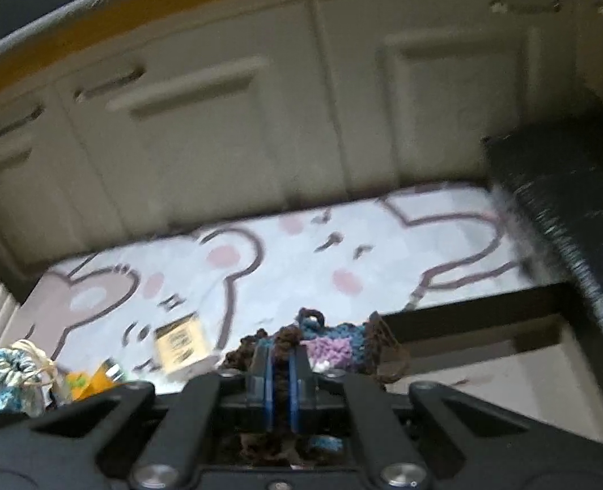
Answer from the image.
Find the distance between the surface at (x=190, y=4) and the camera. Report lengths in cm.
39.3 cm.
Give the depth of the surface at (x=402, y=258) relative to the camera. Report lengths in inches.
19.4 in.
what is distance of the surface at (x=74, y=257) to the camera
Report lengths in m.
0.646 m.
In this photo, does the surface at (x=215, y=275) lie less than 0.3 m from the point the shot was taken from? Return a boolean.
False
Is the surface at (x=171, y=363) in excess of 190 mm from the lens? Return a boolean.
True
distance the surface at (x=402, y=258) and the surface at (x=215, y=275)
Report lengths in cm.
23.5 cm.
